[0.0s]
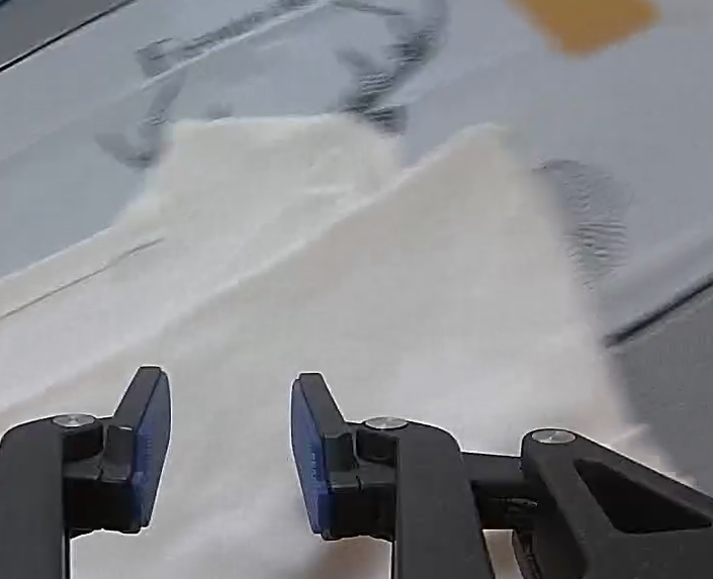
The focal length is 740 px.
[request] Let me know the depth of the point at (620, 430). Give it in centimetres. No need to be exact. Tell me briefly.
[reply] Estimated at 25 centimeters.
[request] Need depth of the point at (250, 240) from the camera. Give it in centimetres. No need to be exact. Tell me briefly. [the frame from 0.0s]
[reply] Its depth is about 32 centimeters.
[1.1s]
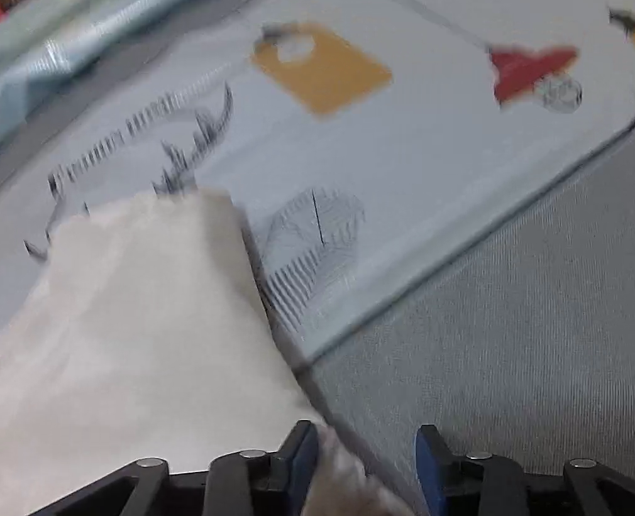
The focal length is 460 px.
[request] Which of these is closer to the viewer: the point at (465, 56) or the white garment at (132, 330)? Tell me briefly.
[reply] The white garment at (132, 330) is nearer the lens.
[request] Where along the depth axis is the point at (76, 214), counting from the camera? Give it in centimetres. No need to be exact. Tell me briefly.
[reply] It's 31 centimeters away.
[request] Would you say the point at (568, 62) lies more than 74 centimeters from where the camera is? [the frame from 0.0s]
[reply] No
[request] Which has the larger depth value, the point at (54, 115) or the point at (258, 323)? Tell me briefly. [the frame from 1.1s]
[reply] The farther one is the point at (54, 115).
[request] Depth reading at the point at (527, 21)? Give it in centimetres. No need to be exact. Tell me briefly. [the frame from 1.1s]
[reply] The camera is 30 centimeters from the point at (527, 21).
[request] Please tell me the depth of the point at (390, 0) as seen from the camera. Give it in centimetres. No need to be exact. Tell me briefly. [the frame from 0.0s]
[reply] I'd estimate 38 centimeters.
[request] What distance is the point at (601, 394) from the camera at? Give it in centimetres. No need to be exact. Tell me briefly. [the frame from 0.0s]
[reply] Depth: 26 centimeters.
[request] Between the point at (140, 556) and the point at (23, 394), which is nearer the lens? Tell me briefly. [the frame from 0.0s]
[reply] Pretty sure it's the point at (140, 556).
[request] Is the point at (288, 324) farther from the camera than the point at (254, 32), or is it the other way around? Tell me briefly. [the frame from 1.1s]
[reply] It's the point at (254, 32).
